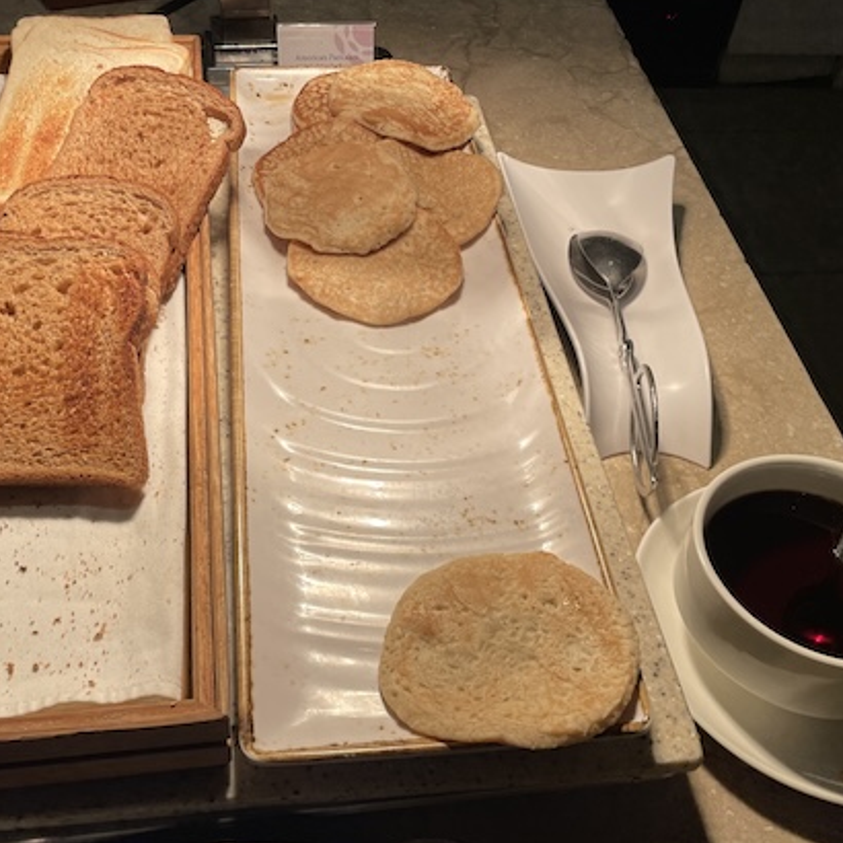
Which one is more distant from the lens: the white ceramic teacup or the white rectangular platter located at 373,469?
white rectangular platter

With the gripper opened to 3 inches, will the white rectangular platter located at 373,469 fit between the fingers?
no

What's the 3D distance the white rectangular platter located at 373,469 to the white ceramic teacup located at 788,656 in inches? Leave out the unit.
9.3

